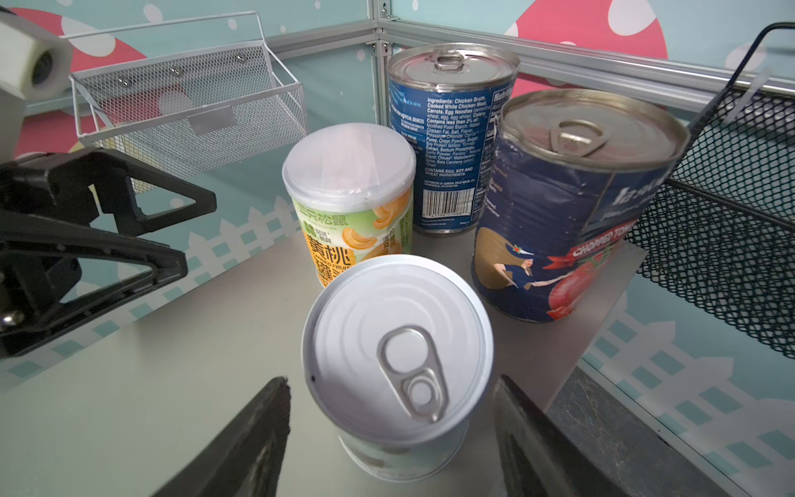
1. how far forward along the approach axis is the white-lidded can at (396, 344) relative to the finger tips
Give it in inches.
That'd be 0.3 in.
